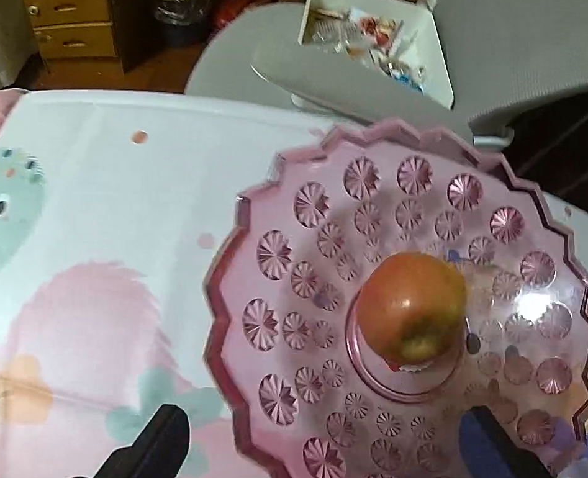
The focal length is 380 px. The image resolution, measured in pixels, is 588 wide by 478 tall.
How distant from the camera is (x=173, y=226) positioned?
0.268 meters

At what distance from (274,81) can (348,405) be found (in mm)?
267

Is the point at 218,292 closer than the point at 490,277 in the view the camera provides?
Yes

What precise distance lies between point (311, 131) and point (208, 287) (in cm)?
19.3

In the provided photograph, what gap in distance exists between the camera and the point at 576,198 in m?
0.549

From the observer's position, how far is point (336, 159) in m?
0.242

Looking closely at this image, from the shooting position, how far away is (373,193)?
265 mm

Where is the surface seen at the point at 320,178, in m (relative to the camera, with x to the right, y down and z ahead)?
(0.016, -0.039, 0.241)

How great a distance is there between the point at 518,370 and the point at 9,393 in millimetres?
377

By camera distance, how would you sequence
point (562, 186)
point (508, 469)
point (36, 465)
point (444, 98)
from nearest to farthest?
point (508, 469) < point (36, 465) < point (444, 98) < point (562, 186)

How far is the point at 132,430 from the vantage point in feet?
0.678

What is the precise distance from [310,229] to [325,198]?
2.3 centimetres

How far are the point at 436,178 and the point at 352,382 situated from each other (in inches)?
6.31

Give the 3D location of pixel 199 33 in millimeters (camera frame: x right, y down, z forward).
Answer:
(-339, -741, 1194)

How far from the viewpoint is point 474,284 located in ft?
0.912

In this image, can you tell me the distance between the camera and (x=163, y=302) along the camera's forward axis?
245 millimetres

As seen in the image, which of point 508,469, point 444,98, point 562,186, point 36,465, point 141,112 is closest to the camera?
point 508,469

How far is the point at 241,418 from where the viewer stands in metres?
0.162

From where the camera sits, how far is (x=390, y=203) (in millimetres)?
271

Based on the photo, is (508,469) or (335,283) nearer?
(508,469)

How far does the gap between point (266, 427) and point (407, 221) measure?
18.0 centimetres

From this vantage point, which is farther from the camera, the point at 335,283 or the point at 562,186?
the point at 562,186

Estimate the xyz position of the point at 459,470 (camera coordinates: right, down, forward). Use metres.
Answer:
(0.105, 0.144, 0.194)
